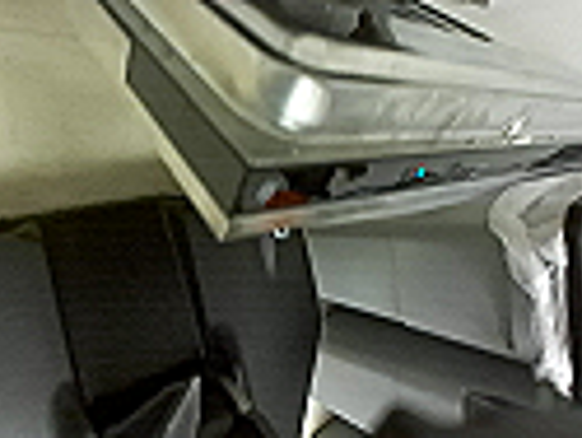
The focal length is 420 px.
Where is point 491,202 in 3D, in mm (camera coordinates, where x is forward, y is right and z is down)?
(684, 311, -26)

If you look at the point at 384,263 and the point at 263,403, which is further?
the point at 384,263

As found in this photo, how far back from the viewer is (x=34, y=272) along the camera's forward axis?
476 millimetres

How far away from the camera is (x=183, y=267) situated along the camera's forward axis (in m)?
0.627

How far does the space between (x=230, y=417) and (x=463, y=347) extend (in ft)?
1.467

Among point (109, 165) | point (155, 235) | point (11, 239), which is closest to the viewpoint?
point (11, 239)

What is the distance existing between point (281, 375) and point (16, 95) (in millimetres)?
651

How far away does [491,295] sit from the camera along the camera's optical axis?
70.4 cm

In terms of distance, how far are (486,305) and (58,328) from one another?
63.6cm

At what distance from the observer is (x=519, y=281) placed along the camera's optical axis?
0.672m

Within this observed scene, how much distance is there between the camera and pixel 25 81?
700 mm

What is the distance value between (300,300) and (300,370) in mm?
115

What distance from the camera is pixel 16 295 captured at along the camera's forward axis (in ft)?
1.519

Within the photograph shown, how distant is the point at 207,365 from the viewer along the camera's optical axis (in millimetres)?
606

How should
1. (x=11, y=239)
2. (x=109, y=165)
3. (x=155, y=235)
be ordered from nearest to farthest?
1. (x=11, y=239)
2. (x=155, y=235)
3. (x=109, y=165)

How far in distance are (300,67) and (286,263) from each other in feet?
1.703

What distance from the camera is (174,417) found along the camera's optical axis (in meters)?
0.116

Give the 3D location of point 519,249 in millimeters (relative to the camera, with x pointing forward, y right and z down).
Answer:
(656, 338, 45)

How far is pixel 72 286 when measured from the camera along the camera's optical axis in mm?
530

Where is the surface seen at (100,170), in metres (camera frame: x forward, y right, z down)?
(0.780, -0.364, -0.093)

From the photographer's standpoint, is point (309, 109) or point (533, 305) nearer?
point (309, 109)

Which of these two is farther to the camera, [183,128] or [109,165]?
[109,165]

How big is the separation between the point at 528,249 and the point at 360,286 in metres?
0.327
